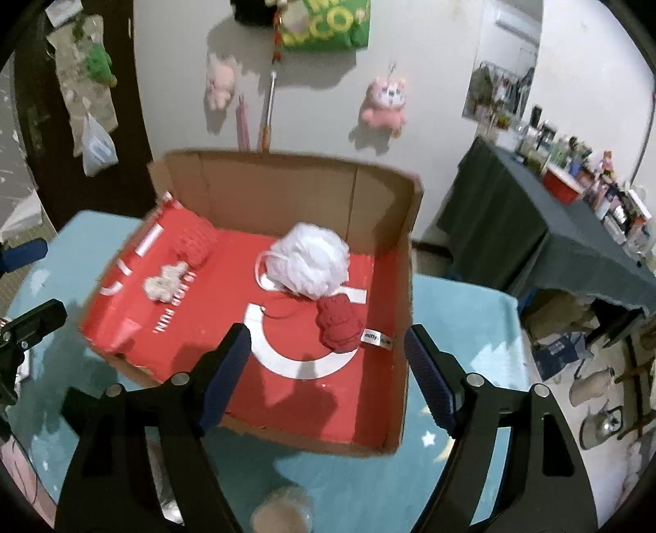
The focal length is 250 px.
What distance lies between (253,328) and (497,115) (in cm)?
115.3

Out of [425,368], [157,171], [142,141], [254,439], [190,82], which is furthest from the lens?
[142,141]

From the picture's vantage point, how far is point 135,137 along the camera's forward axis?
1.07m

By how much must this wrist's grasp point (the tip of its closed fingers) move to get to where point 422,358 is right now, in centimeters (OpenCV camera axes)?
(3.5, 0.0, -4.4)

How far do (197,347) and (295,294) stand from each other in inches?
5.33

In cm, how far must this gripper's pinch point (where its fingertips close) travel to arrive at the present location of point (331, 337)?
12.6

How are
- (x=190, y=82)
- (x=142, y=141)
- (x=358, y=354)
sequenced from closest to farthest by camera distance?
(x=358, y=354) < (x=190, y=82) < (x=142, y=141)

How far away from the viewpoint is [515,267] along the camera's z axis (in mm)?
537

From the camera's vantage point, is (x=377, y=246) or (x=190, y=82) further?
(x=190, y=82)

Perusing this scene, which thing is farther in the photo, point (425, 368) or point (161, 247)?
point (161, 247)

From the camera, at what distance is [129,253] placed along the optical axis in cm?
26.8

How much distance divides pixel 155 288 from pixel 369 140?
1.05 metres

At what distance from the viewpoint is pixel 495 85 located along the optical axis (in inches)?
26.64

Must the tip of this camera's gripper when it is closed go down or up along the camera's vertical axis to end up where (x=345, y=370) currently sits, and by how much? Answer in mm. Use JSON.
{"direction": "down", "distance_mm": 77}

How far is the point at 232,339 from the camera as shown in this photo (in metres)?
0.09

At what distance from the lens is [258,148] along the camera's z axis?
1.15 m

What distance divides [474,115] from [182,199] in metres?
1.11

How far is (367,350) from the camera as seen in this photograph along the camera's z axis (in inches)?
10.20

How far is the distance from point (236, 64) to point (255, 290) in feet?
3.64

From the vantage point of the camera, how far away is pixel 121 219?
0.40 metres

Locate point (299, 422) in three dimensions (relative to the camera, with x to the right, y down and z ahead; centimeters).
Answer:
(-2.5, 15.3, 20.4)

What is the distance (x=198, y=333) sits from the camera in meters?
0.26

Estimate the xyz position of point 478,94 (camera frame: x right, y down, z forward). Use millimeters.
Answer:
(632, -692, 738)

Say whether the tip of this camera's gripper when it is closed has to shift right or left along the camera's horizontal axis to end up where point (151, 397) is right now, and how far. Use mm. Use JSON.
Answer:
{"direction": "left", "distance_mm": 57}

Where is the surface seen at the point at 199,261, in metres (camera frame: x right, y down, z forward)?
(-0.168, 0.000, 0.307)

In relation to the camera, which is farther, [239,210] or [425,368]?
[239,210]

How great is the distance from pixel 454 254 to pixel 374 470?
38.65 inches
